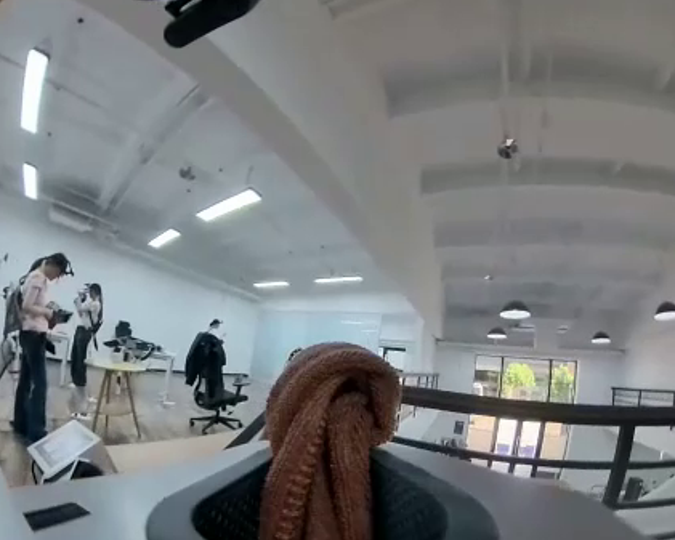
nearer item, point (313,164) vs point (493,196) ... point (313,164)
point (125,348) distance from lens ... 2.9m
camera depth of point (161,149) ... 3.0m
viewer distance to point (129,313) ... 4.9m
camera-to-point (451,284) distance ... 5.6m
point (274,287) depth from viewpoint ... 7.1m
